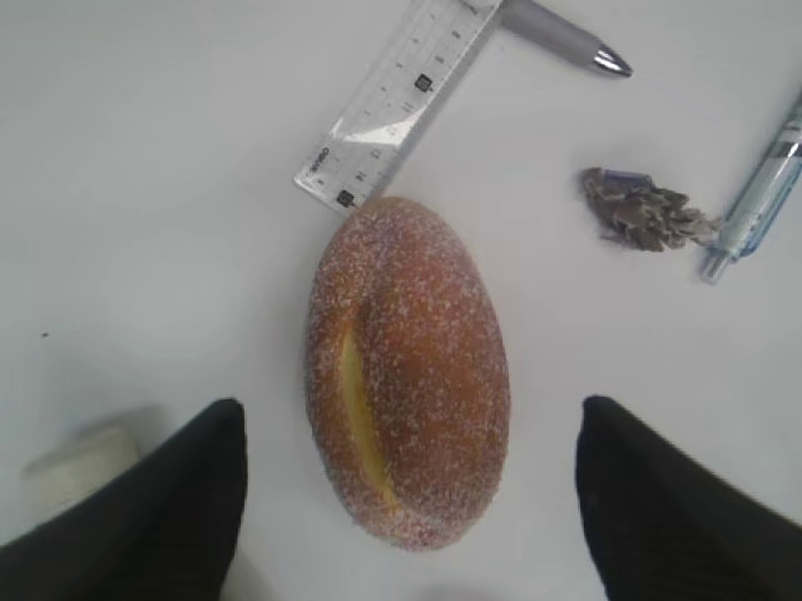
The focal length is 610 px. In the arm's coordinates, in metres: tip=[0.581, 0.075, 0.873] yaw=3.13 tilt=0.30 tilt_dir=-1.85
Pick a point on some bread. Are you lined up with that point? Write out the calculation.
Bread: at (407, 387)
Spot straight below the gripper: (396, 381)
Error right in the picture ≈ 0.003 m
Error up in the picture ≈ -0.001 m
Picture right, in the arm's axes = (cos(yaw), sin(yaw)) = (cos(3.13), sin(3.13)) = (-1.000, 0.012)
Picture up, in the arm's axes = (-sin(yaw), cos(yaw)) = (-0.012, -1.000)
Move = error right × picture right + error up × picture up = 0.003 × (-1.000, 0.012) + (-0.001) × (-0.012, -1.000) = (-0.003, 0.001) m
Goal = tip + move = (0.581, 0.075) + (-0.003, 0.001) = (0.578, 0.076) m
Distance to move = √((-0.003)² + 0.001²) = 0.003 m
Lined up (within 0.02 m)? 0.003 < 0.02, so yes
